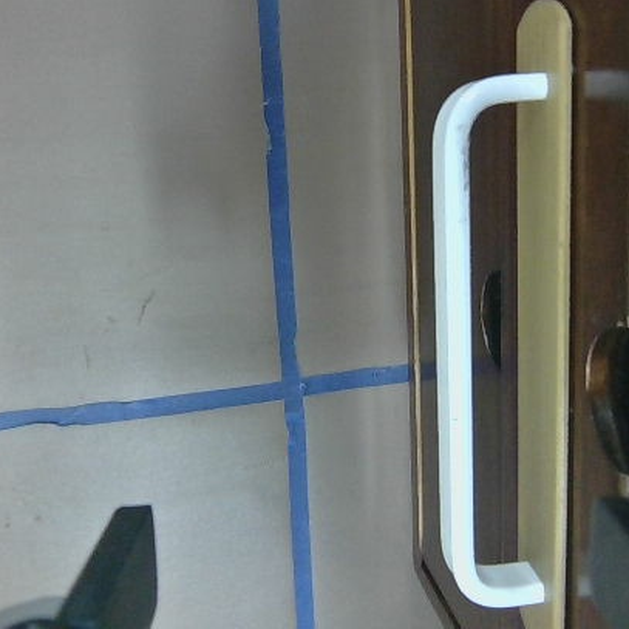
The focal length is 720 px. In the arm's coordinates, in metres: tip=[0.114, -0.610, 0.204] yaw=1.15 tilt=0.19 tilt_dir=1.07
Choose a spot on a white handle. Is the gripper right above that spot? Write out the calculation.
White handle: pixel (499, 586)
Where the gripper would land: (261, 323)
Offset right in the image ≈ 0.055 m
Offset up in the image ≈ -0.055 m
Image right, in the arm's axes = (cos(yaw), sin(yaw)) = (cos(1.15), sin(1.15)) = (0.408, 0.913)
Image up, in the arm's axes = (-sin(yaw), cos(yaw)) = (-0.913, 0.408)
Move = offset right * image right + offset up * image up = 0.055 * (0.408, 0.913) + (-0.055) * (-0.913, 0.408) = (0.073, 0.028) m
Goal = tip + move = (0.114, -0.610) + (0.073, 0.028) = (0.187, -0.582) m
Distance to move = sqrt(0.073^2 + 0.028^2) = 0.078 m
Lined up (within 0.02 m)? 0.078 >= 0.02, so no
